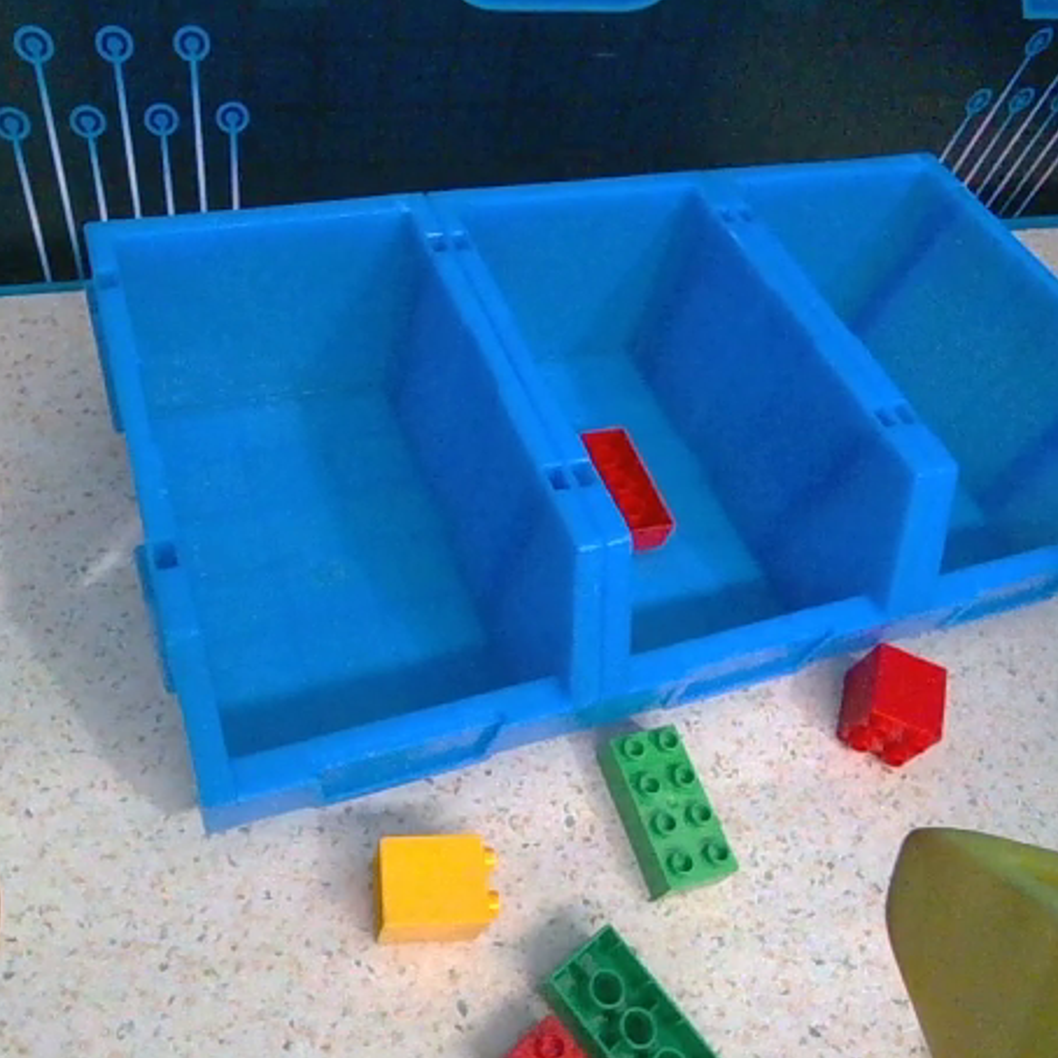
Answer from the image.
Query: Reading this photo left to right like a line of text, which comes first, the yellow lego at (436,896) or the green brick at (681,847)?
a) the yellow lego
b) the green brick
Result: a
Query: If this shot were printed on clear film and looked at from the front, would the green brick at (681,847) appear on the left or right of the yellow lego at (436,896)?
a) left
b) right
Result: b
